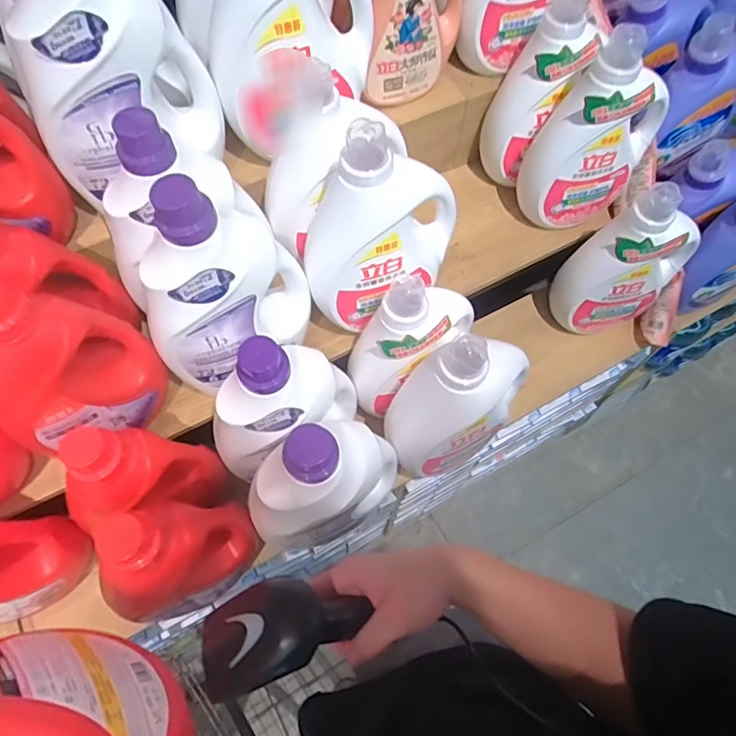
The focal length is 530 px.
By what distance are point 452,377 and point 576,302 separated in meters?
0.460

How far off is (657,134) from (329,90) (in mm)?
606

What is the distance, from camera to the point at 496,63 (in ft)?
3.012

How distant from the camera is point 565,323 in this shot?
1.030 metres

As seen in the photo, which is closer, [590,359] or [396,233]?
[396,233]

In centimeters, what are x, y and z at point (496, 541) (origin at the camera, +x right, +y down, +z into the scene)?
(41.0, 55.2, 169.7)

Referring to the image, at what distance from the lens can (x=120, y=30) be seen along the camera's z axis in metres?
0.558

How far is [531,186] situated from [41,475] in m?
0.907

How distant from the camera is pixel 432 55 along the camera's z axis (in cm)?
86.1

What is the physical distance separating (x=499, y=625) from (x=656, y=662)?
114 millimetres

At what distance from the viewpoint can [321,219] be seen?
69.2 centimetres

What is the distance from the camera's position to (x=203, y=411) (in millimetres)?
803

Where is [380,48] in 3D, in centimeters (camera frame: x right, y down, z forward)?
(1.8, -48.5, 80.9)

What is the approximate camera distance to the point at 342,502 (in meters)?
0.632

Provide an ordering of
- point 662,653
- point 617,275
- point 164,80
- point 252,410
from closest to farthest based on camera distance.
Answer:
1. point 662,653
2. point 252,410
3. point 164,80
4. point 617,275

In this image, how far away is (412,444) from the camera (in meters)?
0.794

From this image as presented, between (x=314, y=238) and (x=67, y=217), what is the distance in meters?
0.342

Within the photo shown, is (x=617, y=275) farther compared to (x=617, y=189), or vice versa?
(x=617, y=189)

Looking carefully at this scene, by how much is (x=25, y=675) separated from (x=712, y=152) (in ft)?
3.755

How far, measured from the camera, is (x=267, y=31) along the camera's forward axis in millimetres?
646

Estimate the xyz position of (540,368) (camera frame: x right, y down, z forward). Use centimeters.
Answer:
(36.6, 0.0, 113.1)

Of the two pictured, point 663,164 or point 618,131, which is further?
point 663,164

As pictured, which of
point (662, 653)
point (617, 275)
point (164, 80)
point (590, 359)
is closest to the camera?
point (662, 653)
